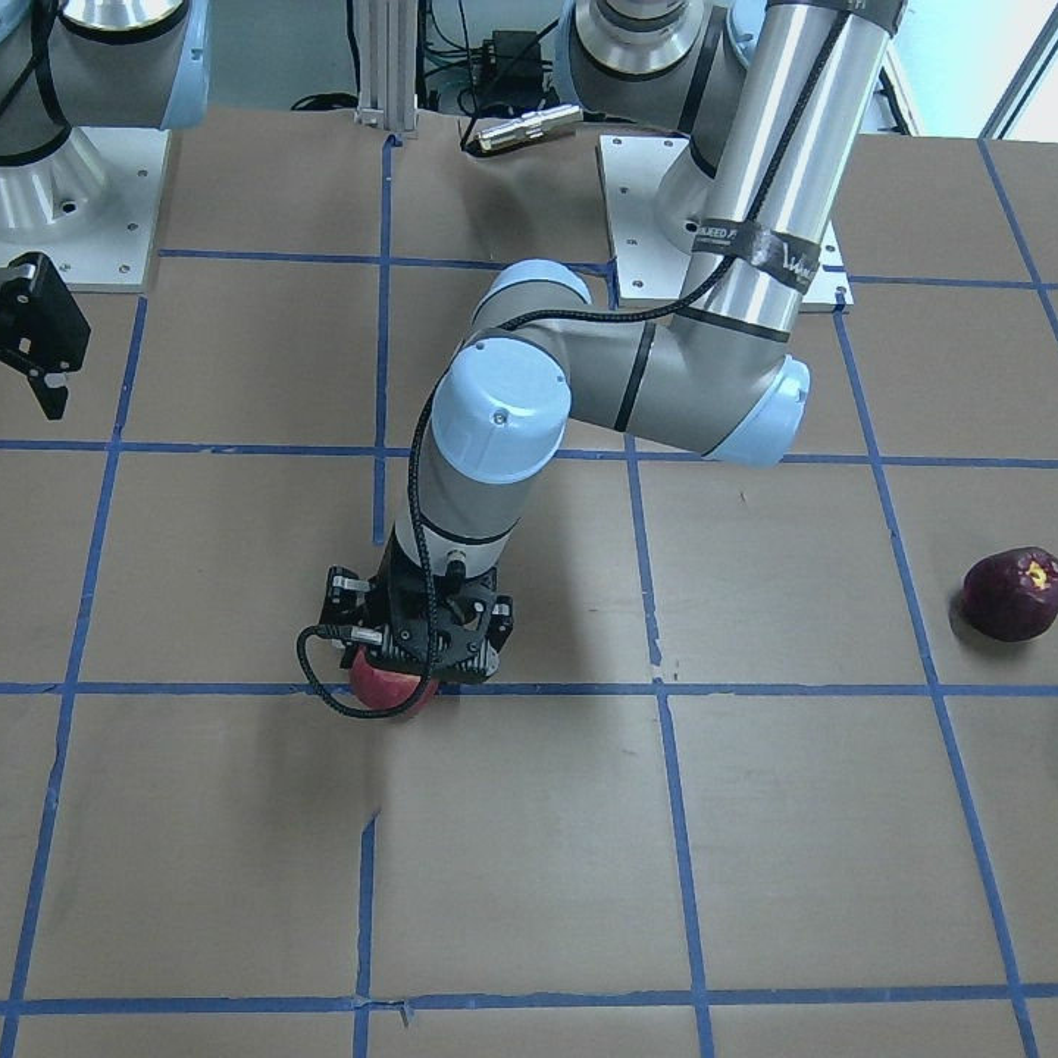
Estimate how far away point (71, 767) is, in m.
0.803
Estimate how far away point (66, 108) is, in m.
0.938
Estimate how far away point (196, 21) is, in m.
0.913
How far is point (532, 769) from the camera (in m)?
0.826
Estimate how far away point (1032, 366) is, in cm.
106.0
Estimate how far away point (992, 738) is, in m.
0.859
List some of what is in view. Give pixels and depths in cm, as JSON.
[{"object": "dark red apple", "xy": [1008, 595], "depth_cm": 85.0}, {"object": "aluminium frame post", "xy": [384, 31], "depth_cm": 109.0}]
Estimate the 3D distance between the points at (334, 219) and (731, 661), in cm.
62.9
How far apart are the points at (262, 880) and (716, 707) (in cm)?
39.4
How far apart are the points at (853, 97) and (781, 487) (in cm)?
43.7
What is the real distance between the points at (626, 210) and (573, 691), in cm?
56.8
